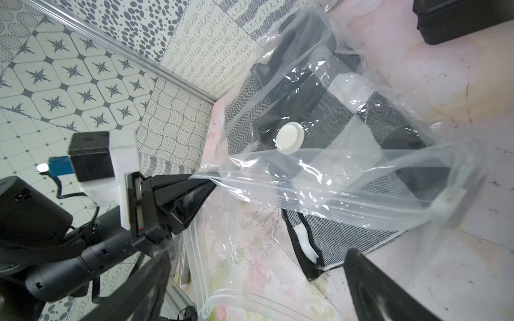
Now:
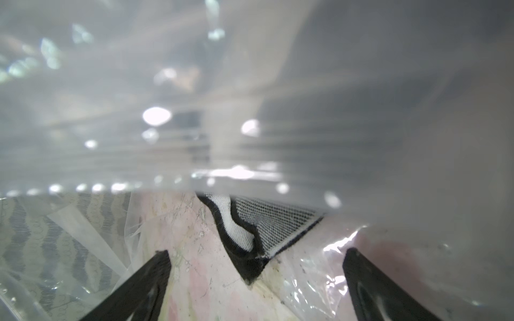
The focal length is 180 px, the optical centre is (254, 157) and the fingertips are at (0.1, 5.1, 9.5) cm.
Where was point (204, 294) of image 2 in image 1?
[261, 286]
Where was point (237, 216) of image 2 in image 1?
[313, 242]
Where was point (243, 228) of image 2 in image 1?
[314, 250]
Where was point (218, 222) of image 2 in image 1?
[295, 242]
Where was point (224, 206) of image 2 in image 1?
[303, 235]
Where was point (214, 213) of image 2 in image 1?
[294, 237]
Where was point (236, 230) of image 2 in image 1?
[309, 250]
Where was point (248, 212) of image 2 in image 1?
[320, 243]
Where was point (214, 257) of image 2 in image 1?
[276, 263]
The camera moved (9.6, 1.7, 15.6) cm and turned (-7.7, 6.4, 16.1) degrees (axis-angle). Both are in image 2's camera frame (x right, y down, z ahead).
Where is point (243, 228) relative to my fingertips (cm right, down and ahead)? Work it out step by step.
Match in image 1: (314, 250)
Lens distortion: small
Without the rotation = (314, 250) rotated by (7.7, -6.4, -16.1) degrees = (308, 203)
Disparity in x = 308 − 243 = 65 px
Pixels from centre = 308 − 254 = 54 px
Depth = (focal length × move right − pixels from centre × move ahead) / disparity = (180 × 9.6 − 54 × 15.6) / 65 = (1728 − 842.4) / 65 = 885.6 / 65 = 13.6 cm
Right of the camera ≈ -0.9 cm
Down from the camera ≈ 5.1 cm
Offset = (right, down, depth) − fingertips = (-0.9, 5.1, 13.6) − (0.1, 5.1, 9.5) = (-1.0, 0.0, 4.1) cm
Would the fingertips close on that exact spot? no
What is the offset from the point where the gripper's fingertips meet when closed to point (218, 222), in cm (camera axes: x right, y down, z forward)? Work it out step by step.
Match in image 1: (295, 242)
Lens distortion: small
Without the rotation = (295, 242) rotated by (7.7, -6.4, -16.1) degrees = (290, 202)
Disparity in x = 290 − 218 = 72 px
Pixels from centre = 290 − 254 = 36 px
Depth = (focal length × move right − pixels from centre × move ahead) / disparity = (180 × 9.6 − 36 × 15.6) / 72 = (1728 − 561.6) / 72 = 1166.4 / 72 = 16.2 cm
Right of the camera ≈ -3.3 cm
Down from the camera ≈ 5.5 cm
Offset = (right, down, depth) − fingertips = (-3.3, 5.5, 16.2) − (0.1, 5.1, 9.5) = (-3.4, 0.4, 6.7) cm
Would the fingertips close on that exact spot? no
